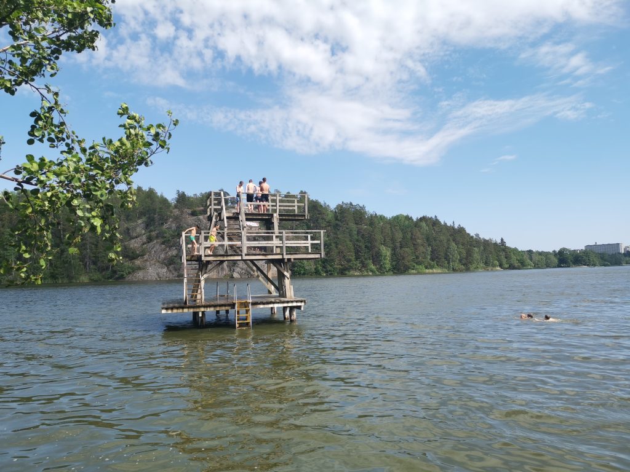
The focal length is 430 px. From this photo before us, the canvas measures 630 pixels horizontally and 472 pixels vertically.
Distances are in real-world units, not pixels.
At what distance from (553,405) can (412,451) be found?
4492mm

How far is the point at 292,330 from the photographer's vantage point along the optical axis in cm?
2341

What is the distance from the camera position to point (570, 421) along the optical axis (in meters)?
9.28

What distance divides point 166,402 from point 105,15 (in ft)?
29.0

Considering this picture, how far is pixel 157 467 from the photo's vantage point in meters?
7.50

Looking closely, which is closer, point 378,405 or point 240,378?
point 378,405

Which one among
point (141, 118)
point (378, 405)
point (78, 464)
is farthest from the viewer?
point (378, 405)

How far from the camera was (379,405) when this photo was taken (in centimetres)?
1060

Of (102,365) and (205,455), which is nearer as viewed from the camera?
(205,455)

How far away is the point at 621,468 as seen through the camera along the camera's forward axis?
7.21 meters

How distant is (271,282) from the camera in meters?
27.3

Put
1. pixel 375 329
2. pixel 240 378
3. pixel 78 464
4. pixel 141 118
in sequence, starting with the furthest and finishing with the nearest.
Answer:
pixel 375 329
pixel 240 378
pixel 78 464
pixel 141 118

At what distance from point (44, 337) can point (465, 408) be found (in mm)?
21472

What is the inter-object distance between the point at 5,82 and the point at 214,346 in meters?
14.8

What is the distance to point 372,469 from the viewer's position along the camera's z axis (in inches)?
289

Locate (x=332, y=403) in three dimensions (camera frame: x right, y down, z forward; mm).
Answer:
(438, 4192, 10773)

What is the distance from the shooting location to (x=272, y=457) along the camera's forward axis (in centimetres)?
782

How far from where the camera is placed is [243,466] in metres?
7.48

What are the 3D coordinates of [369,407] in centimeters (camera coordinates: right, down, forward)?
(132, 416, 1043)

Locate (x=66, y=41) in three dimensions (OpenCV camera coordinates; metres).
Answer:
(-4.08, -3.19, 7.06)

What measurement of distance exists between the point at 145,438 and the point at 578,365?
43.6 ft

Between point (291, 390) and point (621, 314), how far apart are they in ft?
83.3

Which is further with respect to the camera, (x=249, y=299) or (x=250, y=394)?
(x=249, y=299)
